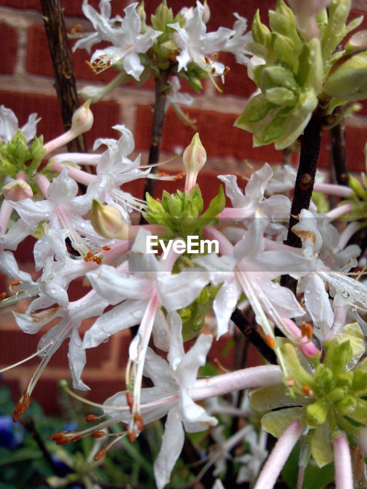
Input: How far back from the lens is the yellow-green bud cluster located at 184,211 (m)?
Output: 0.20 meters.
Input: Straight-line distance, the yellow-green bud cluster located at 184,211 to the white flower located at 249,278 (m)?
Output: 0.03 meters.
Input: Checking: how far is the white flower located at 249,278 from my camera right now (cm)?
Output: 18 centimeters.
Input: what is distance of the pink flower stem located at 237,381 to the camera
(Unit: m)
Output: 0.19 meters.
